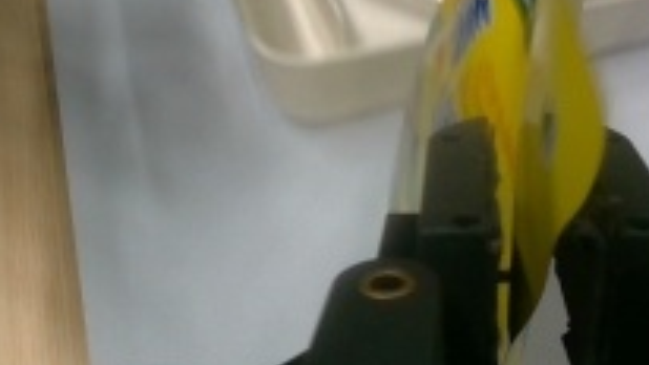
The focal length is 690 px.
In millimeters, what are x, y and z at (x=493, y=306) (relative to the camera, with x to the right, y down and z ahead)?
(19, 14, 76)

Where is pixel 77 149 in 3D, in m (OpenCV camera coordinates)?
(-0.099, -0.014, 0.304)

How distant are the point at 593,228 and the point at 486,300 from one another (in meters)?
0.01

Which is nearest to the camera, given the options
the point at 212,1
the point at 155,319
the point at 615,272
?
the point at 615,272

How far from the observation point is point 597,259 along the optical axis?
74 millimetres

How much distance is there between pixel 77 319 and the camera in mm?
285

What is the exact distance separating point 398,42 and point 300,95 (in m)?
0.04

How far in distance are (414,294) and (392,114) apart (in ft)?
0.78

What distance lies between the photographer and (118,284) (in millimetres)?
272

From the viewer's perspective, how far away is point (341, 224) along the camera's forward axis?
0.28m

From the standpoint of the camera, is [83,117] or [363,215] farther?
[83,117]

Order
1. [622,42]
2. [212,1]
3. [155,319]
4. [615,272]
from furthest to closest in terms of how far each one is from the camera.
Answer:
1. [212,1]
2. [622,42]
3. [155,319]
4. [615,272]

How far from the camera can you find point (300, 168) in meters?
0.29

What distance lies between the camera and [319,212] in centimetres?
28.1

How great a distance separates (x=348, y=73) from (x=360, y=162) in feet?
0.14

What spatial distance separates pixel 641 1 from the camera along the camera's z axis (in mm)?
275

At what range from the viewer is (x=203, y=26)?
1.104ft

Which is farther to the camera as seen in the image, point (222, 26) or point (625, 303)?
point (222, 26)

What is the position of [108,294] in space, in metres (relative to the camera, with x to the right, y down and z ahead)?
(-0.076, 0.040, 0.270)

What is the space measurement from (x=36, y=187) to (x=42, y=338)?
68mm

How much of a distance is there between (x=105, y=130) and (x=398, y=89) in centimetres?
12.4

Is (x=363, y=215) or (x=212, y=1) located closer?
(x=363, y=215)

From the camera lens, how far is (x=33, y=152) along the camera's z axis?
325mm
